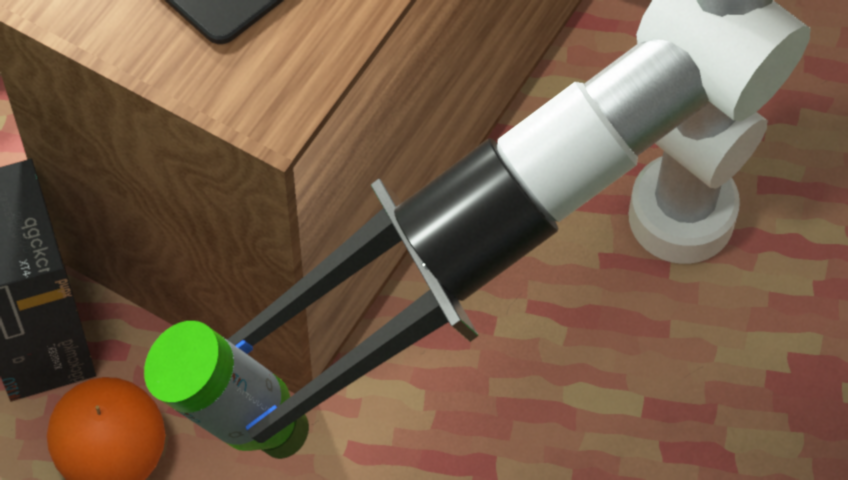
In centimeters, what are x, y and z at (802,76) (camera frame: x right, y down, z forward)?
(28.9, -12.5, 159.7)

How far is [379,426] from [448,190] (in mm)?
432

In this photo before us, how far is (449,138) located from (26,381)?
1.179 feet

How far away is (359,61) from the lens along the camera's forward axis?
48.26 inches

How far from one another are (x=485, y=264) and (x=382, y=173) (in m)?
0.495

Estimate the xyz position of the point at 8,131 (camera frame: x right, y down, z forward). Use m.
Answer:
(-0.311, -0.081, 1.567)

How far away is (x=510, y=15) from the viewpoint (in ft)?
5.286

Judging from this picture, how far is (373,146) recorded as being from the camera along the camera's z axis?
1.553 meters

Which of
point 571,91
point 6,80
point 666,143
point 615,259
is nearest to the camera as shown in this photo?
point 571,91

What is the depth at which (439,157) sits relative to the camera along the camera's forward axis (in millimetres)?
1549

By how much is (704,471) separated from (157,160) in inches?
17.47

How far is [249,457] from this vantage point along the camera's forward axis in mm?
1442

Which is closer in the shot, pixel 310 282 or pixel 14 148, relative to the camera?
pixel 310 282

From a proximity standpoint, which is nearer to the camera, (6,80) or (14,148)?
(6,80)

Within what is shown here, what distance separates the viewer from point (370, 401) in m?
1.463

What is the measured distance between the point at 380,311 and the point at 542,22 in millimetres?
274

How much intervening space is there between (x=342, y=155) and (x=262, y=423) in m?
0.499

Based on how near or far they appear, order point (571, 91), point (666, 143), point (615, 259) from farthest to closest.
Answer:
point (615, 259), point (666, 143), point (571, 91)

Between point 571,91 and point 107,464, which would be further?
point 107,464

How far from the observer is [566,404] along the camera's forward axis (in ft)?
4.801

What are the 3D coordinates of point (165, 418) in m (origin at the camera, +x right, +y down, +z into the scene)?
(-0.180, 0.124, 1.456)

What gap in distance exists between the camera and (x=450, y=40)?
159.9 centimetres

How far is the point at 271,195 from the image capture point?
1223 mm
